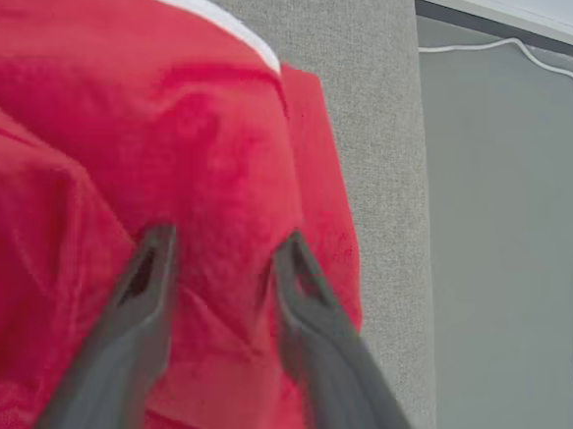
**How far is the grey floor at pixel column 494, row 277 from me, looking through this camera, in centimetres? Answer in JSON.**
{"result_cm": 64.0}

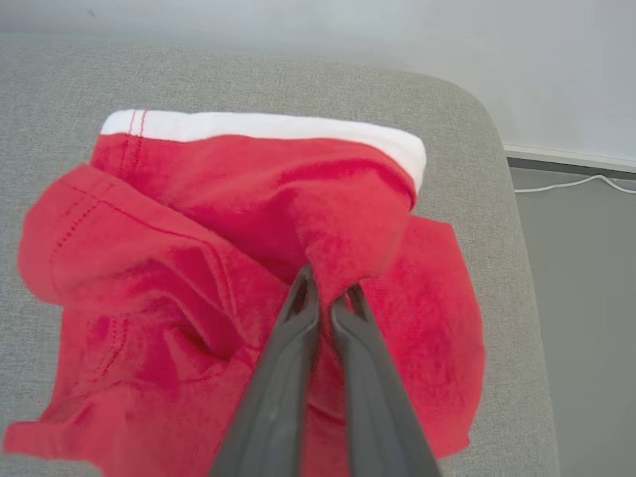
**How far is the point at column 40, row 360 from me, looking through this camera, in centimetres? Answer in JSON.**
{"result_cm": 19.6}

